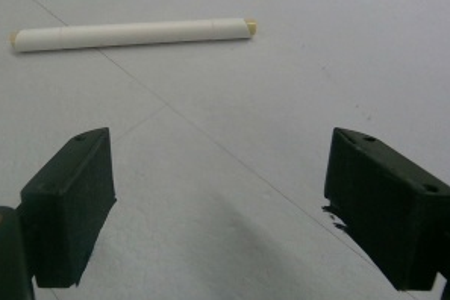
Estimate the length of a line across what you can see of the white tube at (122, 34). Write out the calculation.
Actual size ≈ 14.6 cm
Endpoints: (11, 41), (254, 27)
Size in pixels = √((254 - 11)² + (41 - 27)²) = 243 px
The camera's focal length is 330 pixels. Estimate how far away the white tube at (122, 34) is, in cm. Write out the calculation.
Depth = focal length × actual size / size in pixels = 330 × 14.6 / 243 = 19.8 cm
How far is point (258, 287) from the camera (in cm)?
12.4
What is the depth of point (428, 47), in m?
0.216
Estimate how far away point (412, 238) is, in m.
0.068
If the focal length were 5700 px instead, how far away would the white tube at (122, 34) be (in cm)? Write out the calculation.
Depth = focal length × actual size / size in pixels = 5700 × 14.6 / 243 = 342.5 cm
